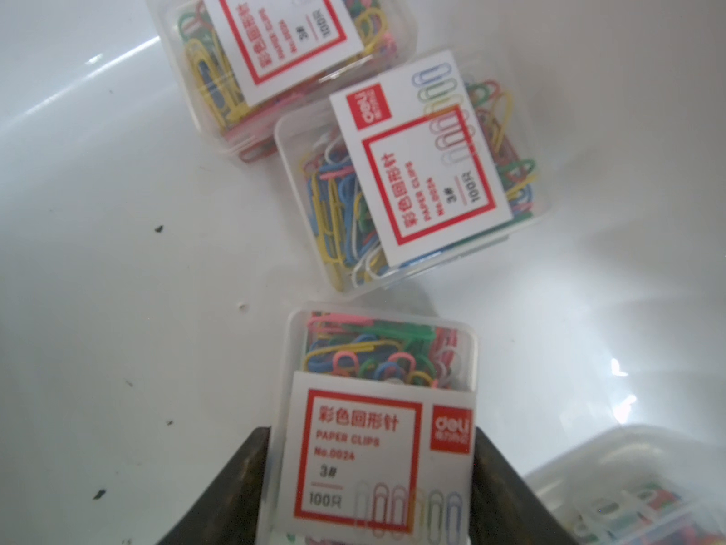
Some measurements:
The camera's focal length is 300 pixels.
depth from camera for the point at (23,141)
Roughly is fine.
11 centimeters
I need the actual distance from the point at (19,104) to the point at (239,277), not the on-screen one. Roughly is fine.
10 centimeters
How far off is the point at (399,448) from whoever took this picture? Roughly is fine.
7 centimeters
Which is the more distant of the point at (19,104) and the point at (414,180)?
the point at (19,104)
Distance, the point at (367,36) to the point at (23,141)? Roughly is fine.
13 centimeters
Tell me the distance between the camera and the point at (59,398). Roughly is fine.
10 centimeters
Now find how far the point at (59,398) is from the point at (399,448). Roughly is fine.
12 centimeters
